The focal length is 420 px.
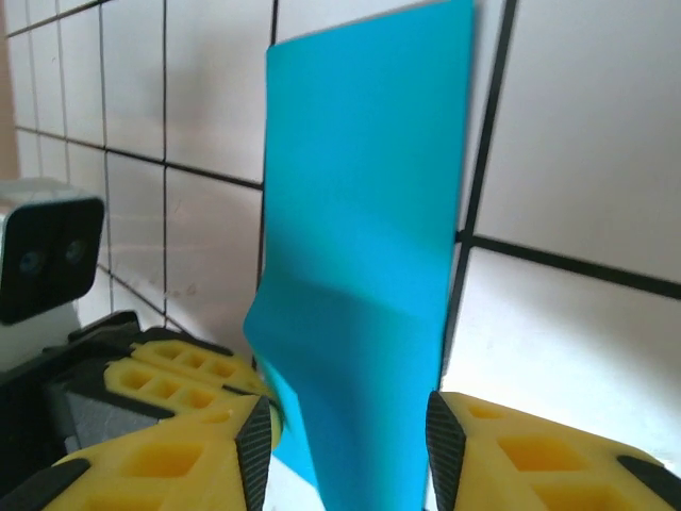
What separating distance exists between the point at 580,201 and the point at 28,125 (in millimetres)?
570

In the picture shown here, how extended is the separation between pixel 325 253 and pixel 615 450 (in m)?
0.119

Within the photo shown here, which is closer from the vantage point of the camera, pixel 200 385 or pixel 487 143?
pixel 487 143

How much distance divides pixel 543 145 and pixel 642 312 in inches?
1.85

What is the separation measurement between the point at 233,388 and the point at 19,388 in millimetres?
68

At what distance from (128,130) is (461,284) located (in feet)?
0.844

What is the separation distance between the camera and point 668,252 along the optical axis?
93mm

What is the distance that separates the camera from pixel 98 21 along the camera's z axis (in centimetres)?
29.7

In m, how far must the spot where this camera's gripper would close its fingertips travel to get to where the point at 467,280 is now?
0.058

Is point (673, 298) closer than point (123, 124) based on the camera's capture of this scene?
Yes

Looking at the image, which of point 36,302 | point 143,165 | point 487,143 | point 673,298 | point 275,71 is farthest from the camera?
point 143,165

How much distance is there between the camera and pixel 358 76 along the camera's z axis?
14.6cm

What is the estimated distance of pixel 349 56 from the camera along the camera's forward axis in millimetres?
147

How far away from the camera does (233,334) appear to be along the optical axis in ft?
0.734

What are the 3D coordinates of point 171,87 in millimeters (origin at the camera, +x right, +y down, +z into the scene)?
(-95, -97, 236)

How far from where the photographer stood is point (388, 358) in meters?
0.152

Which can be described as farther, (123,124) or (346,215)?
(123,124)

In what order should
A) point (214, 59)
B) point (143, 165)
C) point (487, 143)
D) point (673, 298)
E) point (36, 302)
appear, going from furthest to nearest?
1. point (143, 165)
2. point (214, 59)
3. point (36, 302)
4. point (487, 143)
5. point (673, 298)

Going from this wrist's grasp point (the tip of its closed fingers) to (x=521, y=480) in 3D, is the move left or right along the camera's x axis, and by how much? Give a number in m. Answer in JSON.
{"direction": "right", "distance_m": 0.023}

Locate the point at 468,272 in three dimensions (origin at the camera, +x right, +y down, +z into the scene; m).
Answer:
(0.039, 0.004, 0.127)

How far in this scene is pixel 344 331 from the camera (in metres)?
0.166

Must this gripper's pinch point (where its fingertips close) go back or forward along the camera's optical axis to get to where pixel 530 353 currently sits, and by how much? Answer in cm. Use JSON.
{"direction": "forward", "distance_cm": 2.4}

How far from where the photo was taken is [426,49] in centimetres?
12.7

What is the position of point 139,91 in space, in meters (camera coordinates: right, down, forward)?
(-0.127, -0.107, 0.265)

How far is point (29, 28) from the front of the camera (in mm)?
421

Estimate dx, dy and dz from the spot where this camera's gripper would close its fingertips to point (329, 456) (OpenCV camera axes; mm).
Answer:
(-7, 50, 87)

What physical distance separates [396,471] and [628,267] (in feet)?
0.349
